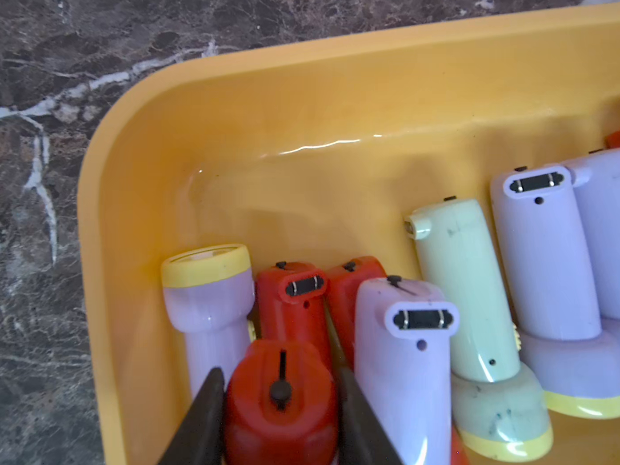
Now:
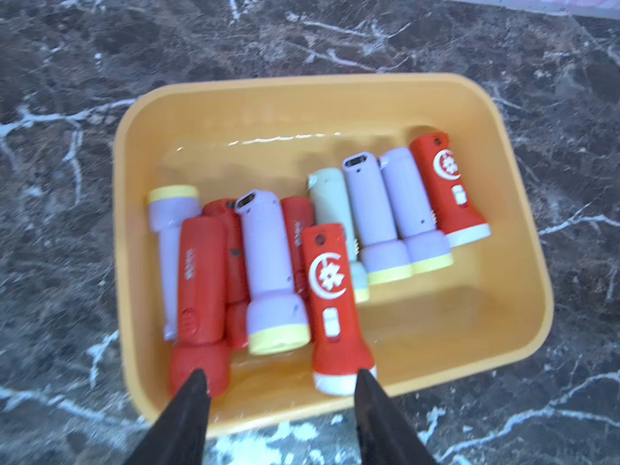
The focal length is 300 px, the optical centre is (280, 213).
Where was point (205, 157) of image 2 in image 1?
[251, 174]
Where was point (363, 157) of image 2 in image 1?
[556, 176]
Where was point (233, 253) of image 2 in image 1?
hidden
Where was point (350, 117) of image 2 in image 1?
[519, 91]
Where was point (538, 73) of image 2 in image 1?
out of view
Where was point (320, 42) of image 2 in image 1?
out of view
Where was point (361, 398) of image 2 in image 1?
on the gripper
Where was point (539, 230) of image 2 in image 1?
out of view
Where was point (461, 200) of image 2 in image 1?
out of view
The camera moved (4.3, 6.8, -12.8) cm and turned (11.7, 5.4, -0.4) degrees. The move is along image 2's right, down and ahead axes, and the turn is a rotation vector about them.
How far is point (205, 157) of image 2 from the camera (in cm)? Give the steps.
In image 1: (251, 174)
Lens distortion: small
With the camera's turn undone = (251, 174) rotated by (-11.7, -5.4, 0.4) degrees = (222, 235)
Disparity in y = 235 - 157 = 78 px
Pixels from centre = 235 - 213 = 22 px
Depth = (focal length · move down - pixels from centre · move ahead) / disparity = (300 · 6.8 - 22 · (-12.8)) / 78 = (2040 - (-281.6)) / 78 = 2321.6 / 78 = 29.8 cm
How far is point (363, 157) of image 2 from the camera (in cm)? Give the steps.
In image 1: (556, 176)
Lens distortion: small
With the camera's turn undone = (556, 176) rotated by (-11.7, -5.4, 0.4) degrees = (507, 240)
Disparity in x = 507 - 363 = 144 px
Pixels from centre = 507 - 280 = 227 px
Depth = (focal length · move right - pixels from centre · move ahead) / disparity = (300 · 4.3 - 227 · (-12.8)) / 144 = (1290 - (-2905.6)) / 144 = 4195.6 / 144 = 29.1 cm
